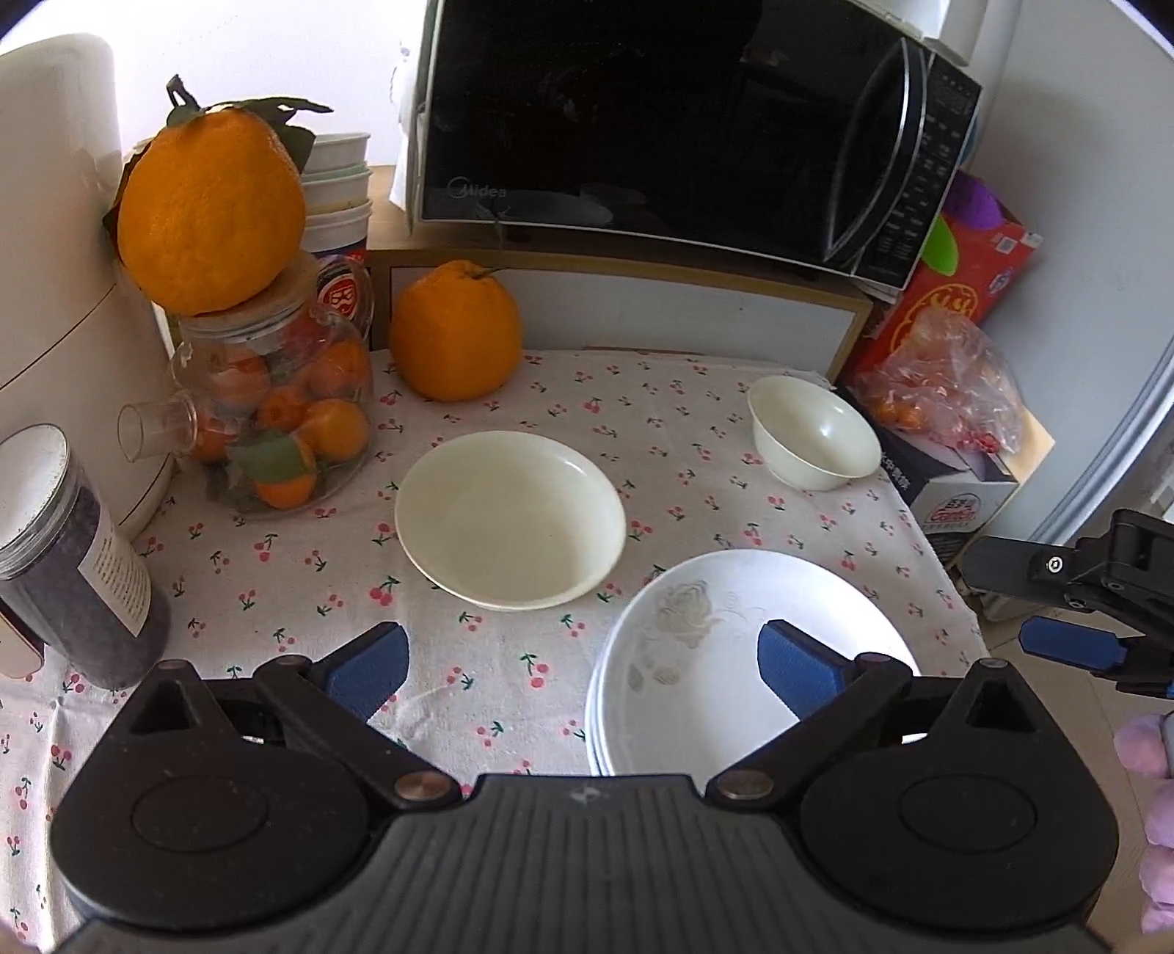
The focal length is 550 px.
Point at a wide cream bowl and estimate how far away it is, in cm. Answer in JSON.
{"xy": [509, 517], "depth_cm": 31.2}
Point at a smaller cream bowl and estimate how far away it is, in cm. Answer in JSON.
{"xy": [815, 434], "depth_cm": 42.2}
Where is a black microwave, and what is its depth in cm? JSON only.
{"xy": [682, 132], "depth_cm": 31.3}
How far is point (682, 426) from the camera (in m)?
0.42
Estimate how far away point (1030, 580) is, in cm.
13.2
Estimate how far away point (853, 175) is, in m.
0.35
